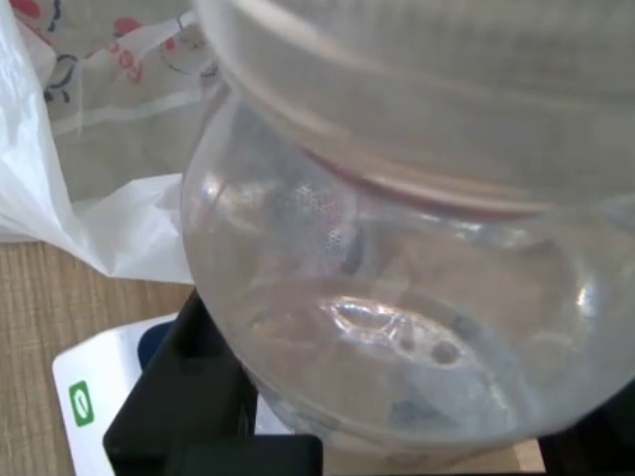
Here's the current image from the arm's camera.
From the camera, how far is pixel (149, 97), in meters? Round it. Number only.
0.32
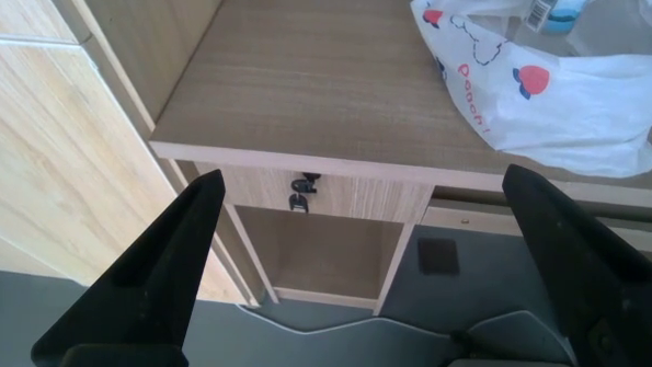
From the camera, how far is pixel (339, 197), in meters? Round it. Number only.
0.47
